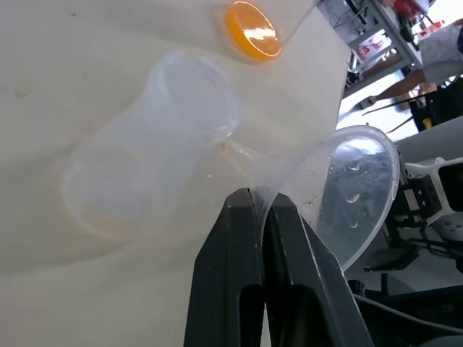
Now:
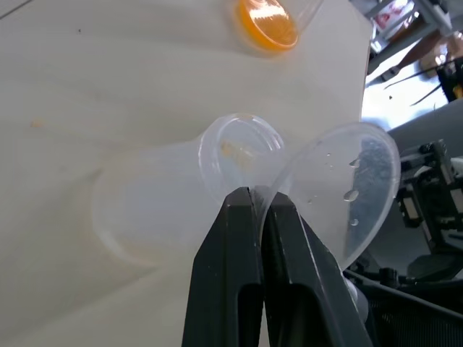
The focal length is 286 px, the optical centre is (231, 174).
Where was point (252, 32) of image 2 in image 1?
[238, 39]
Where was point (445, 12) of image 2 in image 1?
[417, 50]
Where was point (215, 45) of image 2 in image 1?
[202, 46]
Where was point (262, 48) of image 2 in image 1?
[248, 54]
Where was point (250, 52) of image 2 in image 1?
[236, 57]
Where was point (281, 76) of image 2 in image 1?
[263, 83]
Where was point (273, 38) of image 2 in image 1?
[258, 47]
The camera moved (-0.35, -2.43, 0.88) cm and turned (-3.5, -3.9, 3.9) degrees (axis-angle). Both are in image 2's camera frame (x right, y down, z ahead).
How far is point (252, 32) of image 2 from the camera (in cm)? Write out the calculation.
In image 1: (238, 39)
Lens distortion: small
With the camera's turn undone = (238, 39) rotated by (3.5, 3.9, -3.9) degrees = (248, 16)
Disparity in y = 16 − 32 = -16 px
Pixels from centre = 16 − 174 = -158 px
Depth = (focal length × move down − pixels from centre × move ahead) / disparity = (286 × (-2.43) − (-158) × 0.88) / (-16) = (-694.98 − (-139.04)) / (-16) = -555.94 / (-16) = 34.7 cm
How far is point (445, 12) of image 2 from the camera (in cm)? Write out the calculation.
In image 1: (417, 50)
Lens distortion: small
With the camera's turn undone = (417, 50) rotated by (3.5, 3.9, -3.9) degrees = (442, 8)
Disparity in y = 8 − 12 = -4 px, too small to triangulate
Depth by eye ≈ 93.3 cm
